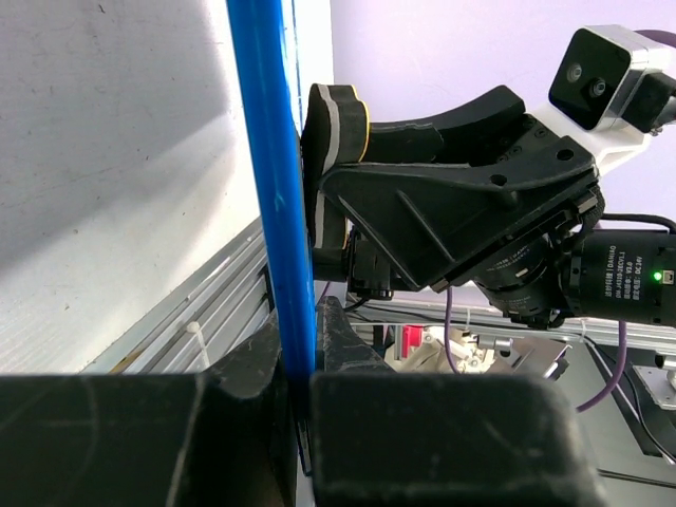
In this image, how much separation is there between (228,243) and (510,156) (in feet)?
0.77

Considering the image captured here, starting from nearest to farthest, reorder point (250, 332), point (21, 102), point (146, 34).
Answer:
point (21, 102), point (146, 34), point (250, 332)

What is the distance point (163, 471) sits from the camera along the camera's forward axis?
0.03 m

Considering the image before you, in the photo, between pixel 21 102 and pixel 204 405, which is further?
pixel 21 102

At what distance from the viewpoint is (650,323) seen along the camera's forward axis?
23.4 cm

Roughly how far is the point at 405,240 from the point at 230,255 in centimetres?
20.7

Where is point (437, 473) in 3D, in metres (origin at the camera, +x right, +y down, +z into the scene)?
(0.008, 0.016, 0.030)

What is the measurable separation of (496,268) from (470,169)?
77 mm

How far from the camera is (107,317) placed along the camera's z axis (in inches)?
9.04

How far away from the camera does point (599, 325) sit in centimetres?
76.0

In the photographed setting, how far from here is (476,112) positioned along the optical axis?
0.733 ft

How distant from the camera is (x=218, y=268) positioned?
34.9 centimetres

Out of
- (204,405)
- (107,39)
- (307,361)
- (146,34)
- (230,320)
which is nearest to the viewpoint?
(204,405)

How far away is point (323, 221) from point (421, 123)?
0.09 m

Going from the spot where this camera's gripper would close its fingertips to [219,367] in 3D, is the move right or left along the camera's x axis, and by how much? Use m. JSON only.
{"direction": "left", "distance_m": 0.017}

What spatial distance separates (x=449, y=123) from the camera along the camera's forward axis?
221mm

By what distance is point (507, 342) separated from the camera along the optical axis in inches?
32.50

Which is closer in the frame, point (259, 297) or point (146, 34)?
point (146, 34)

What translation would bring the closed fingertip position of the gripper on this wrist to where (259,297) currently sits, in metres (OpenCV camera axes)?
(-0.069, 0.025, 0.289)

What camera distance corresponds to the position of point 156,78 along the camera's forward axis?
255mm

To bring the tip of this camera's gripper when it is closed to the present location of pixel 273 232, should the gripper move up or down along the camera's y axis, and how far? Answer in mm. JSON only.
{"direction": "up", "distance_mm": 21}

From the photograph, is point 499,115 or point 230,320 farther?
point 230,320

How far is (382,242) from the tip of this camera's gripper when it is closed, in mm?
64

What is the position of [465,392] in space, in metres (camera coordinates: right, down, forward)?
(0.011, 0.011, 0.033)

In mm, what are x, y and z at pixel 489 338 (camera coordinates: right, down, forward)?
(320, 162, 828)

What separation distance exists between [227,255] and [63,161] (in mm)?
177

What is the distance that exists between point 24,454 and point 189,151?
0.29 meters
